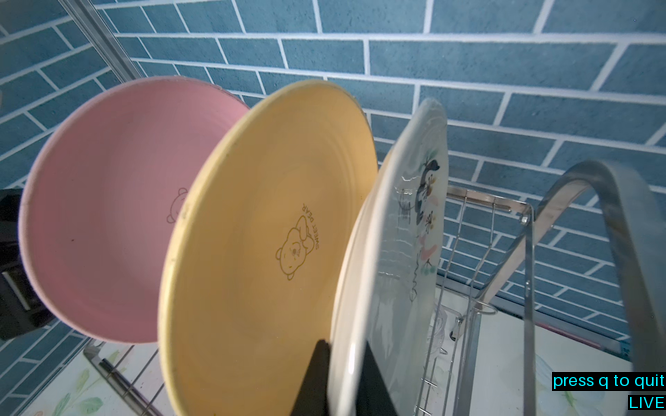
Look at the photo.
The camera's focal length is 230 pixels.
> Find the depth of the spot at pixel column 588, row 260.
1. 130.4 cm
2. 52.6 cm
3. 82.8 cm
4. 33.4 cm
4
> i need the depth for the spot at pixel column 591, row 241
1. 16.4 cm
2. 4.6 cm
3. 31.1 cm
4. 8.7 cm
3
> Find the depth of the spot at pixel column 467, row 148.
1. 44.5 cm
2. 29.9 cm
2
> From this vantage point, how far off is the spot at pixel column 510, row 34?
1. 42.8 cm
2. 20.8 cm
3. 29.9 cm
2
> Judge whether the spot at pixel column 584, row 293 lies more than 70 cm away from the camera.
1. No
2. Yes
1
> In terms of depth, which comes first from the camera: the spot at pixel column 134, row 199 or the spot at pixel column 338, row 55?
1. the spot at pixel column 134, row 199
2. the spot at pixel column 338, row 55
1
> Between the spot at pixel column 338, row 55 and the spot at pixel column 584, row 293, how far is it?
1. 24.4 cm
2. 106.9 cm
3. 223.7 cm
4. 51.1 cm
4
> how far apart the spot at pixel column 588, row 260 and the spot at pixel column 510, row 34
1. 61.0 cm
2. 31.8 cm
2
